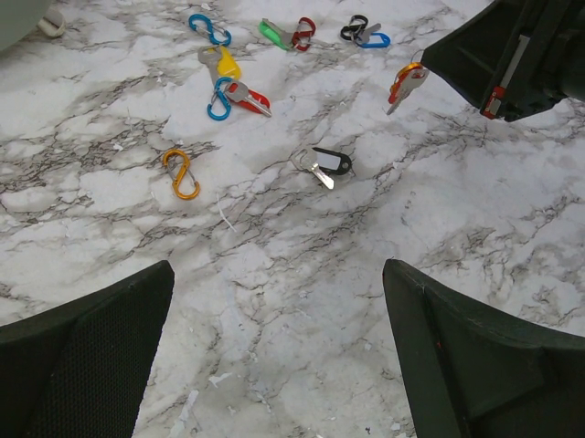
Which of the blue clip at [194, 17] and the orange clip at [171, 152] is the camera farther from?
The blue clip
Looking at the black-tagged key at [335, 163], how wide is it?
2.2 centimetres
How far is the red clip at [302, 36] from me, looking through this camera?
41.7 centimetres
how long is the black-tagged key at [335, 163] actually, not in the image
3.5 centimetres
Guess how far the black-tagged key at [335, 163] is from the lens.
35.6 centimetres
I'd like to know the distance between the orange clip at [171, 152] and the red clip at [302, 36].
21.4 centimetres
